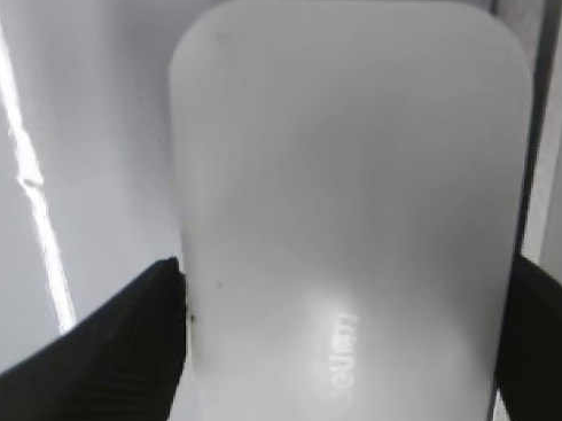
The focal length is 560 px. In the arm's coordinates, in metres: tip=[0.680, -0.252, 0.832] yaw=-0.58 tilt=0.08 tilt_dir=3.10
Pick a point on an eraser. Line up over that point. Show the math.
Eraser: at (345, 279)
Spot straight below the gripper: (335, 294)
Offset right in the image ≈ 0.003 m
Offset up in the image ≈ 0.012 m
Image right, in the arm's axes = (cos(yaw), sin(yaw)) = (cos(-0.58), sin(-0.58)) = (0.836, -0.548)
Image up, in the arm's axes = (-sin(yaw), cos(yaw)) = (0.548, 0.836)
Move = offset right · image right + offset up · image up = 0.003 · (0.836, -0.548) + 0.012 · (0.548, 0.836) = (0.009, 0.008) m
New position = tip + move = (0.680, -0.252) + (0.009, 0.008) = (0.689, -0.244) m
Distance to move = √(0.009² + 0.008²) = 0.012 m
Already lined up (within 0.02 m)? 0.012 < 0.02, so yes
